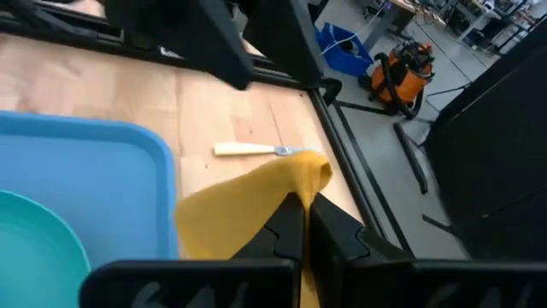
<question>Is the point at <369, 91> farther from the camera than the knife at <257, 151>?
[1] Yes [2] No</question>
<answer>[1]</answer>
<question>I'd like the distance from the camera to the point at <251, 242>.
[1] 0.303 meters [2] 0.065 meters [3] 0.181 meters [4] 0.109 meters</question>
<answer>[2]</answer>
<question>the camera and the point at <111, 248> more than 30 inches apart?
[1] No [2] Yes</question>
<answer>[1]</answer>
